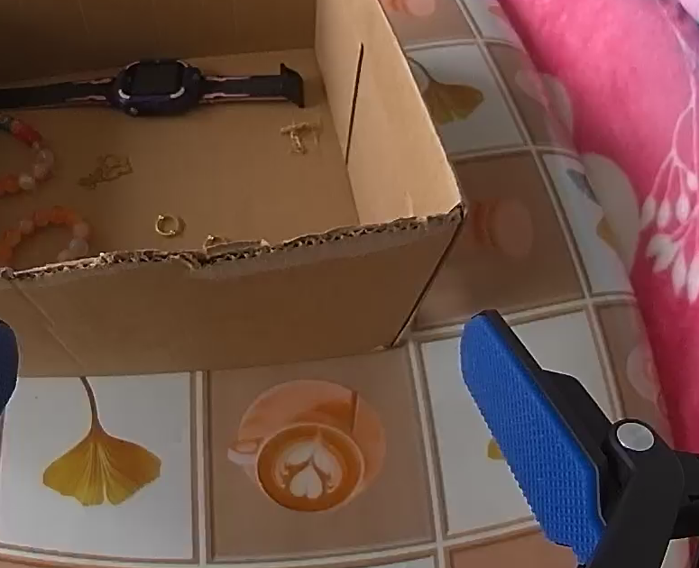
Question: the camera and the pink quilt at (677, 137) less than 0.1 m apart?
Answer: No.

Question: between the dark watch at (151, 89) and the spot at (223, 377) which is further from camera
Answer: The dark watch at (151, 89).

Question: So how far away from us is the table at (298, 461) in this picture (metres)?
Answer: 0.231 m.

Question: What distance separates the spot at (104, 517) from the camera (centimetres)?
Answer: 20.7 cm.

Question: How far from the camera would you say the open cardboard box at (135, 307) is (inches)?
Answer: 6.7 in.

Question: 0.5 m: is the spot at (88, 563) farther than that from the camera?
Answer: No.

